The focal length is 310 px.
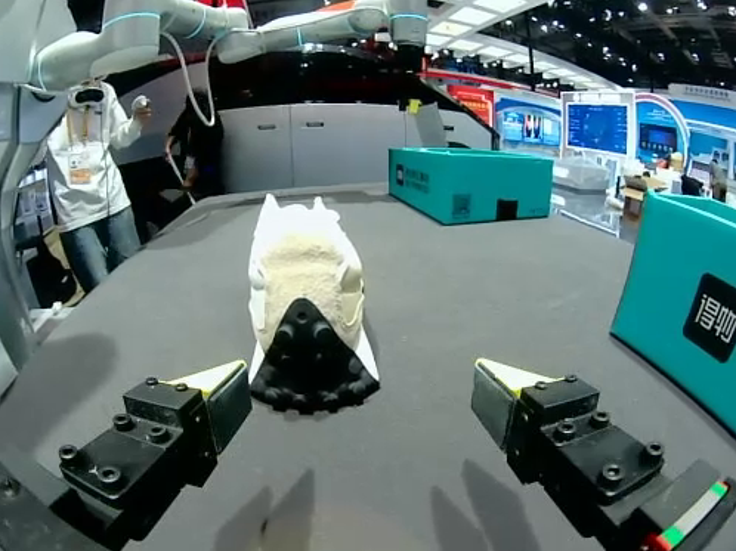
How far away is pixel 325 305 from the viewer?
0.567 feet

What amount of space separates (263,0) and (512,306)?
18.025 ft

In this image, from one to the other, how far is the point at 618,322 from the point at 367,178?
2732mm

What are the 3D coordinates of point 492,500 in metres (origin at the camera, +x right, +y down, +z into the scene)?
(0.066, 0.121, 0.126)

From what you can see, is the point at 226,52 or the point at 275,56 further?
the point at 275,56

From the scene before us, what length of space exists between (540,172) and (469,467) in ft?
2.143

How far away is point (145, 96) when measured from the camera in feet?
6.306

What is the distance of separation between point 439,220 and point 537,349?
41.9 cm

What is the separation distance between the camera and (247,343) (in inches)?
10.41

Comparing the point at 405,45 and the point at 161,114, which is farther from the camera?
the point at 161,114

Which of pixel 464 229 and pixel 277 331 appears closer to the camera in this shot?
pixel 277 331

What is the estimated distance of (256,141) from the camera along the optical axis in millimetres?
2376

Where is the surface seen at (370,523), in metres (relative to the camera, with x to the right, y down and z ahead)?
(0.002, 0.125, 0.121)

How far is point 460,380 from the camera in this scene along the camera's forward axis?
0.717ft

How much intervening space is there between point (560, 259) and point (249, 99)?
8.938 feet

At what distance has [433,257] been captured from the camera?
443 millimetres

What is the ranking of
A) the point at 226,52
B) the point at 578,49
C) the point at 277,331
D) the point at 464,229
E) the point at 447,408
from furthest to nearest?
the point at 578,49 → the point at 226,52 → the point at 464,229 → the point at 447,408 → the point at 277,331

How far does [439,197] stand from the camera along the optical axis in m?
0.595

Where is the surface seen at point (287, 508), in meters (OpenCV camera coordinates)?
(-0.041, 0.124, 0.127)

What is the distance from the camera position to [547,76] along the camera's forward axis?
17.076ft

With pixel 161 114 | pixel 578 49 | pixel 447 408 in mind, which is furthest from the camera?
pixel 578 49

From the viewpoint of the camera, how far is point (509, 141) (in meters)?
5.486

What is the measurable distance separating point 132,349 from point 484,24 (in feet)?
22.256
